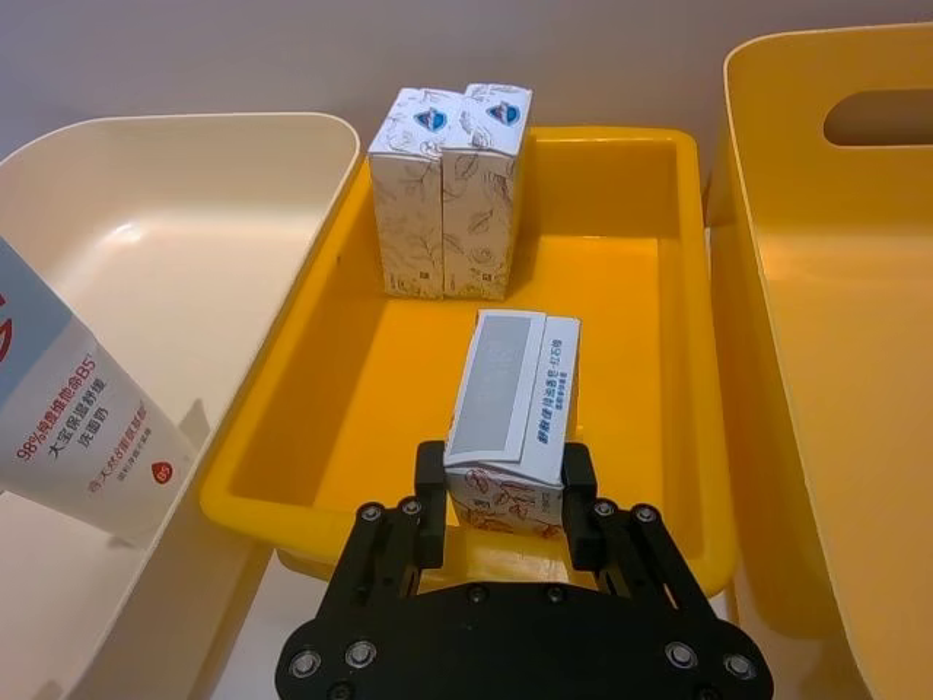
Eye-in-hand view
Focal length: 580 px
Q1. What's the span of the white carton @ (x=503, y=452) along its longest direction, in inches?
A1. Estimated 2.7 in.

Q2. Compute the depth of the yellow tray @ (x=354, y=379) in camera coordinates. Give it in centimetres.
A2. Maybe 30.3 cm.

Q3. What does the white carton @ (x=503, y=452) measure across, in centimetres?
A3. 3.3 cm

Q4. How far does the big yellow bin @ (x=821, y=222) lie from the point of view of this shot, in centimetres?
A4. It's about 32.6 cm away.

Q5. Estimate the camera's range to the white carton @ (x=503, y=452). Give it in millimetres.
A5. I'd say 161 mm.

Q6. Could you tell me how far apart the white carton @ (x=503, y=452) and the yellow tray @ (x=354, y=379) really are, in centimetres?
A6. Close to 15.9 cm.

